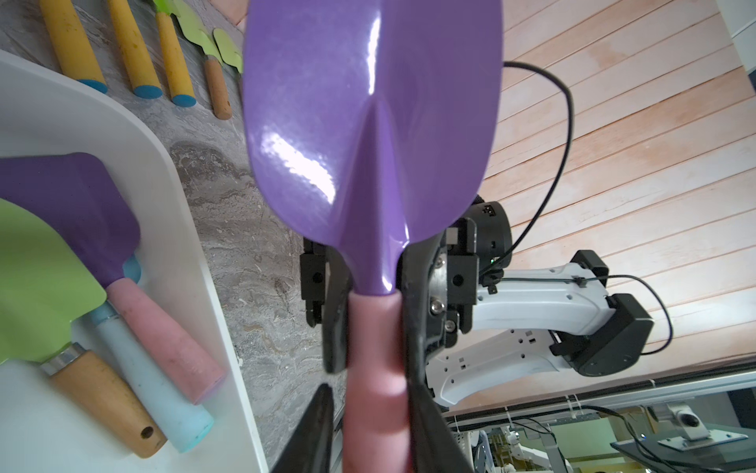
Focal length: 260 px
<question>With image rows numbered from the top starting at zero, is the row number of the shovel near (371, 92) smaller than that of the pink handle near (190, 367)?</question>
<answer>Yes.</answer>
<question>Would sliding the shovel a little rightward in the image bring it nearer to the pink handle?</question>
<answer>No.</answer>
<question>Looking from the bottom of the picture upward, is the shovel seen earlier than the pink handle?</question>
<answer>No.</answer>
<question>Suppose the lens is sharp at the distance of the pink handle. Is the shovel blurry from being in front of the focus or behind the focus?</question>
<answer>In front of the focus.</answer>
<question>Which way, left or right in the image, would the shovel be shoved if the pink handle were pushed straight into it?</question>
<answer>Right.</answer>
